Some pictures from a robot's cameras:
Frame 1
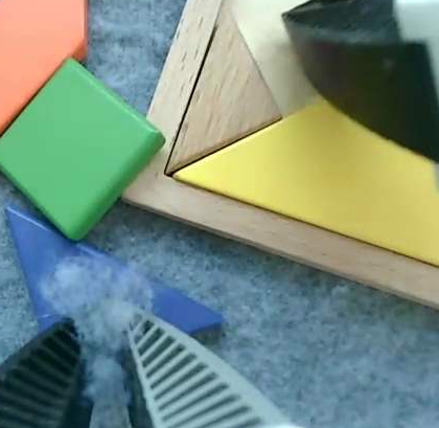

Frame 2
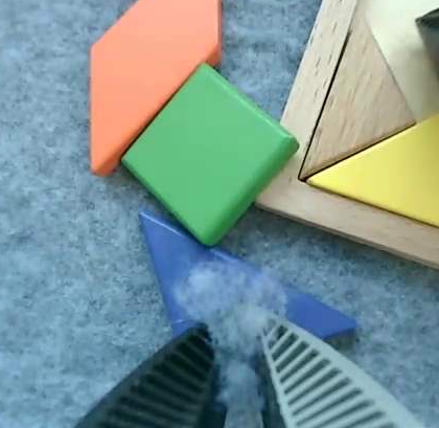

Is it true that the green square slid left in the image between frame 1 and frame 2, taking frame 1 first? no
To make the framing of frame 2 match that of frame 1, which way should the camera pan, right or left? right
